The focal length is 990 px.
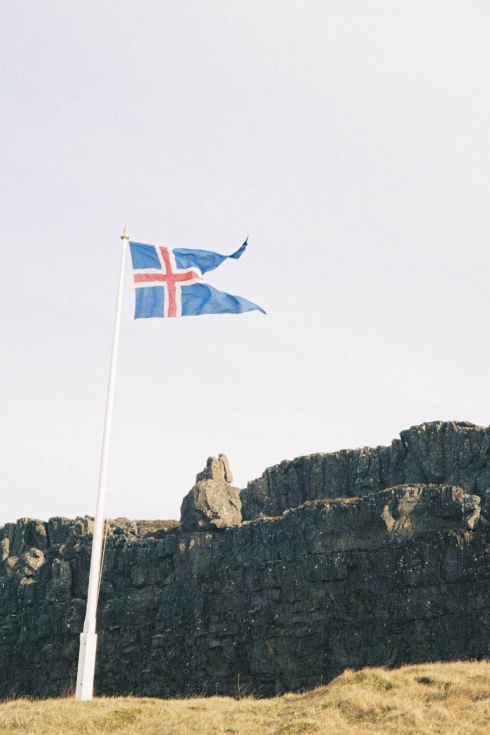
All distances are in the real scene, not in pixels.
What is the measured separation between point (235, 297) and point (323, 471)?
769 centimetres

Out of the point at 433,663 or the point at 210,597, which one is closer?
the point at 433,663

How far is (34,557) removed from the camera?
32.0 metres

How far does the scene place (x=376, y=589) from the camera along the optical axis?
23.5m

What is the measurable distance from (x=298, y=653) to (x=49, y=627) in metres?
9.15

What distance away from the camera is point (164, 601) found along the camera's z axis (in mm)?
27494

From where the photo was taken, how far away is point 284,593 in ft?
82.1

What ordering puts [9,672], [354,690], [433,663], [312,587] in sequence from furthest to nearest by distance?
[9,672]
[312,587]
[433,663]
[354,690]

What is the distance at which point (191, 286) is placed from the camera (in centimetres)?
2194

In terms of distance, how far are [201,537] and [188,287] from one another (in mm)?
8720

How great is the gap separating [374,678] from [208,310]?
8.58 metres

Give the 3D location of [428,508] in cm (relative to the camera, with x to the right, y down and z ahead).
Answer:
(440, 336, 2361)

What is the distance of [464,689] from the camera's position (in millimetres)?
16286

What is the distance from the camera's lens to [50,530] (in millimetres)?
33412

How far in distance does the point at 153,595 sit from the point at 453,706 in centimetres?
1395

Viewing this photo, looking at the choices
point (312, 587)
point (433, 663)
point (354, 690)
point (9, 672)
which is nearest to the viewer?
point (354, 690)

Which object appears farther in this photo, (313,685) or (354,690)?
(313,685)

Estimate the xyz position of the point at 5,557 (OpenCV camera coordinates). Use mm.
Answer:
(-8041, 6392, 33668)

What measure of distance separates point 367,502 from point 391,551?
1.60 metres

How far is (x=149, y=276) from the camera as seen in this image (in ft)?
71.8

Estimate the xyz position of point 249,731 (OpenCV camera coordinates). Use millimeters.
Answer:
(67, 5631, 15437)

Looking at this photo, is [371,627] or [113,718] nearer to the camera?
[113,718]

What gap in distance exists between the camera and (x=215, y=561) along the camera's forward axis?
1068 inches
